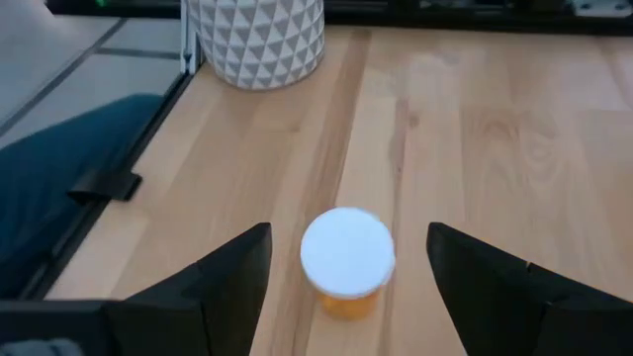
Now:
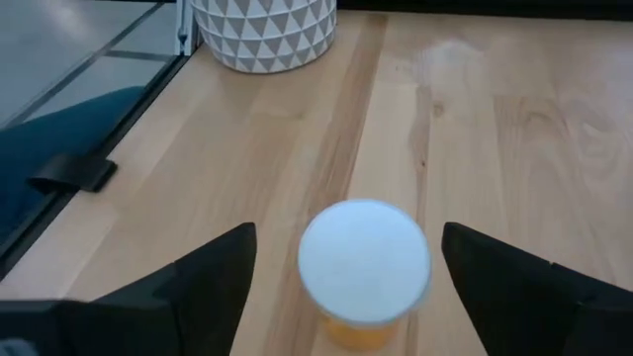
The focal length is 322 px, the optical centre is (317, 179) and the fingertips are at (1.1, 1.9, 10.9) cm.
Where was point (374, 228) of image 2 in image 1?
[355, 231]
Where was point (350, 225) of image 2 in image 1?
[337, 229]
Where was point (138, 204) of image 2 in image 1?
[164, 210]
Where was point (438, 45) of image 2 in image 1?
[415, 60]
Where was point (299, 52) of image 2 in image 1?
[292, 71]
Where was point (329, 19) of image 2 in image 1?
[318, 40]
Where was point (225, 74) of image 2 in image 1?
[227, 91]
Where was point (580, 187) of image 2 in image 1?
[526, 187]
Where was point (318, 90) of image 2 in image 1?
[311, 105]
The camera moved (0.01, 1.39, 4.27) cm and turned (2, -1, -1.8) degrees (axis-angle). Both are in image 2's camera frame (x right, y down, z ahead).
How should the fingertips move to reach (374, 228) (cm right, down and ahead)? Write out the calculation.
Same point in image 1: (355, 231)
Lens distortion: small
Without the rotation = (355, 231) rotated by (-2, 1, 1.8) degrees = (359, 244)
Disparity in y = 244 − 228 = 16 px
Pixels from centre = 244 − 179 = 65 px
Depth = (focal length × move down − pixels from centre × move ahead) / disparity = (322 × 1.39 − 65 × 4.27) / 16 = (447.58 − 277.55) / 16 = 170.03 / 16 = 10.6 cm
Right of the camera = (x − centre x) × depth / focal length = (374 − 317) × 10.6 / 322 = 1.9 cm
Down from the camera = (y − centre y) × depth / focal length = (228 − 179) × 10.6 / 322 = 1.6 cm
From the fingertips = (right, down, depth) − fingertips = (1.9, 1.6, 10.6) − (1.1, 1.9, 10.9) = (0.8, -0.3, -0.3) cm
Between the fingers? yes
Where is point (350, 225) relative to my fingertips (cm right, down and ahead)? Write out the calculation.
Same point in image 1: (337, 229)
Lens distortion: small
Without the rotation = (337, 229) rotated by (-2, 1, 1.8) degrees = (341, 241)
Disparity in y = 241 − 225 = 16 px
Pixels from centre = 241 − 179 = 62 px
Depth = (focal length × move down − pixels from centre × move ahead) / disparity = (322 × 1.39 − 62 × 4.27) / 16 = (447.58 − 264.74) / 16 = 182.84 / 16 = 11.4 cm
Right of the camera = (x − centre x) × depth / focal length = (350 − 317) × 11.4 / 322 = 1.2 cm
Down from the camera = (y − centre y) × depth / focal length = (225 − 179) × 11.4 / 322 = 1.6 cm
From the fingertips = (right, down, depth) − fingertips = (1.2, 1.6, 11.4) − (1.1, 1.9, 10.9) = (0.1, -0.3, 0.5) cm
Between the fingers? maybe
